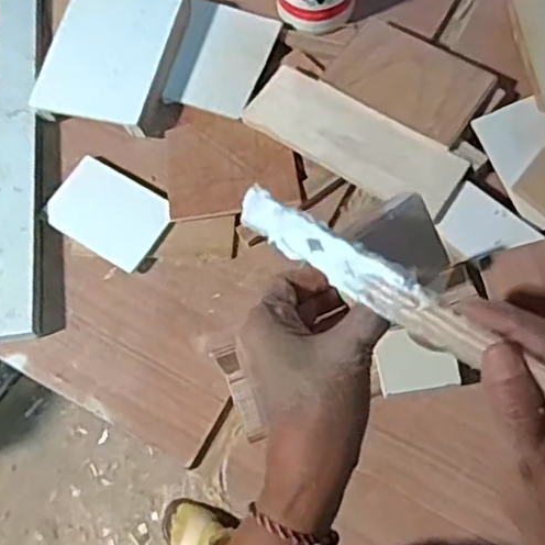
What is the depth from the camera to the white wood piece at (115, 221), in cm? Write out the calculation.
Opposite edges: (60, 185), (158, 245)
Physical span across the line of sight ≈ 10.5 cm
Apparent span = sqrt((158 - 60)^2 + (245 - 185)^2) = 115 px
Focal length ≈ 710 px
Depth = focal length * physical span / apparent span = 710 * 10.5 / 115 = 64.8 cm
